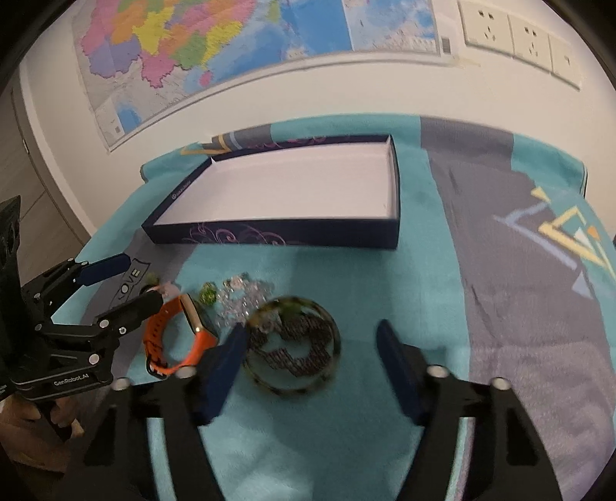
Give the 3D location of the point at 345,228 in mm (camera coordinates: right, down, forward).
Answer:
(27, -28, 174)

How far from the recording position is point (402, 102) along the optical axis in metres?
0.284

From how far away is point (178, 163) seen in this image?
464mm

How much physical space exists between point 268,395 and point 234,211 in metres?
0.207

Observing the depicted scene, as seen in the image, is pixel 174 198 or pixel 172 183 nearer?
pixel 174 198

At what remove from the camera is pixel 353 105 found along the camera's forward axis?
1.030 feet

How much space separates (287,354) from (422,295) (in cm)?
9.8

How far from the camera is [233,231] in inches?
8.22

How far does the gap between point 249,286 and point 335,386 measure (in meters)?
0.103

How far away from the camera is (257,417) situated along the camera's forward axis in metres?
0.116

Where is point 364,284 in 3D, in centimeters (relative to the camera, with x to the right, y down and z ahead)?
(3.9, 1.2, 16.5)

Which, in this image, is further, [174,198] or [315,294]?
[174,198]

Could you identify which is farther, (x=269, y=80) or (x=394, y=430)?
(x=269, y=80)

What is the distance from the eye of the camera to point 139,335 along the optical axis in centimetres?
17.3

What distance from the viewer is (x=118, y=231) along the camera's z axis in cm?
33.9

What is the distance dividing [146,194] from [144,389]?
51.8cm

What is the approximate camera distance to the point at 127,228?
331 millimetres
